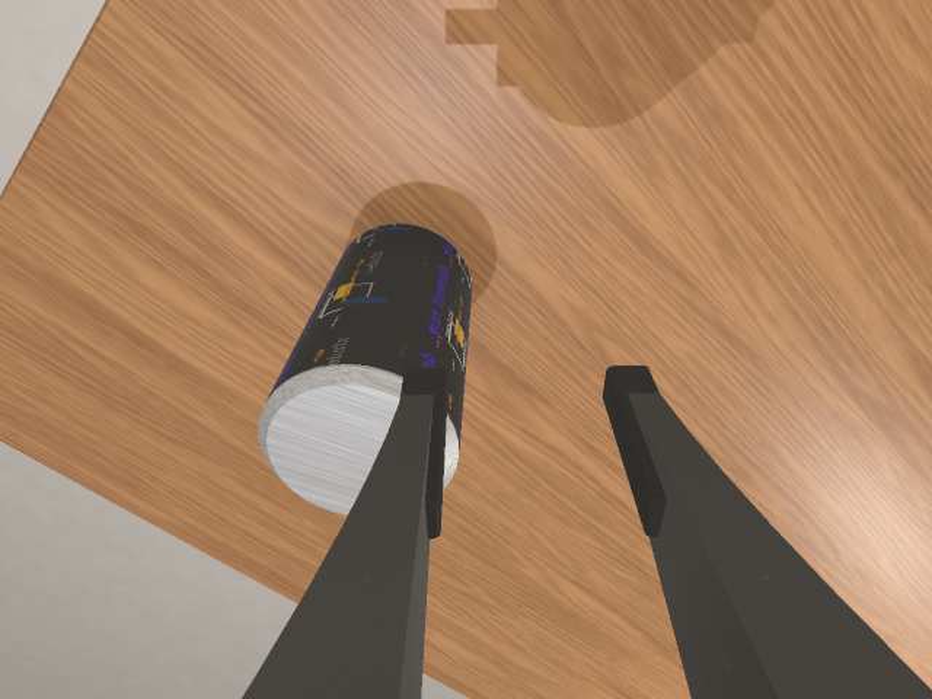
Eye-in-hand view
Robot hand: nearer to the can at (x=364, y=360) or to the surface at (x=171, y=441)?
The can at (x=364, y=360)
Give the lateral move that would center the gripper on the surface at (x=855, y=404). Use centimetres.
19.9 cm to the right
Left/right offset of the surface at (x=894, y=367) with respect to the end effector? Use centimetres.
21.0 cm to the right
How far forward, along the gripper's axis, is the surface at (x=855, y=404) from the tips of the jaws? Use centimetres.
Approximately 16.2 cm
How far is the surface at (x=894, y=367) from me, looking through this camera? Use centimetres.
Approximately 30.7 cm
